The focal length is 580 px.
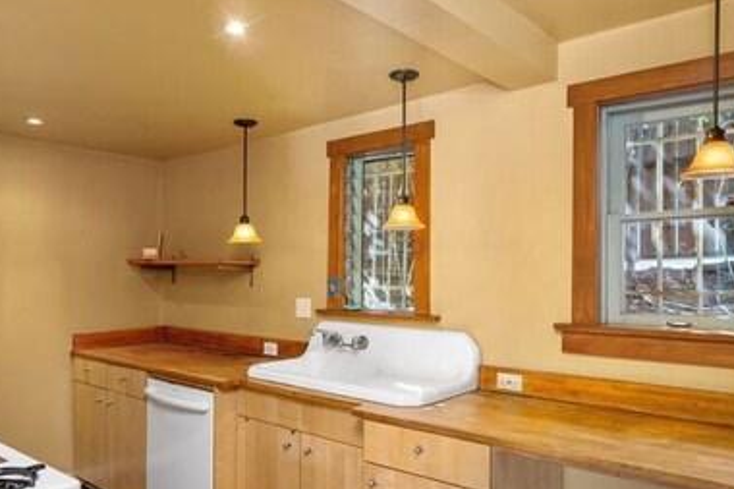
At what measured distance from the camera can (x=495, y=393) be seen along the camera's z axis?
2.49 metres

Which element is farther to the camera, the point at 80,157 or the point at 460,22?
the point at 80,157

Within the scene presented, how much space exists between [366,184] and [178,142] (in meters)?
1.44

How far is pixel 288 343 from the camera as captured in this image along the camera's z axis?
3.55 metres

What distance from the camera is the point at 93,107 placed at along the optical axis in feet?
10.5

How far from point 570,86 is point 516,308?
0.95 m

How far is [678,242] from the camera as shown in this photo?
2180 millimetres

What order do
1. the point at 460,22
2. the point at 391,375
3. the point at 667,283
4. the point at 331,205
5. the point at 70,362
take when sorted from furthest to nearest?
the point at 70,362 → the point at 331,205 → the point at 391,375 → the point at 667,283 → the point at 460,22

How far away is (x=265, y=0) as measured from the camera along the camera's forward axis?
198 cm

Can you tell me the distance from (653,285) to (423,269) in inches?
41.6

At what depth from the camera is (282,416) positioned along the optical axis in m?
2.68

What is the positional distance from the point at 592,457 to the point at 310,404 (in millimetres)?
1305

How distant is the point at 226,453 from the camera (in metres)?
2.87

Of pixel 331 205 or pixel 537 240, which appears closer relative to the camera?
pixel 537 240

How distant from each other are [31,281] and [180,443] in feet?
5.47

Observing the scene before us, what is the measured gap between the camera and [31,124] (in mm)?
3545

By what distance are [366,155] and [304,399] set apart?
1.43m

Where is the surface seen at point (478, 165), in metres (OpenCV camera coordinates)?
(0.52, -0.36, 2.68)

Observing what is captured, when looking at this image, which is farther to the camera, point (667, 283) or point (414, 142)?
point (414, 142)

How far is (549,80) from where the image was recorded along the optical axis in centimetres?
243

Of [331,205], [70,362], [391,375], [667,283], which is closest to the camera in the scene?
[667,283]

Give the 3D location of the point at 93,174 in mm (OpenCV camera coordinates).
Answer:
(-1918, -481, 4186)

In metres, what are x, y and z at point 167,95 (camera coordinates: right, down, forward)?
(-1.00, -0.74, 3.00)
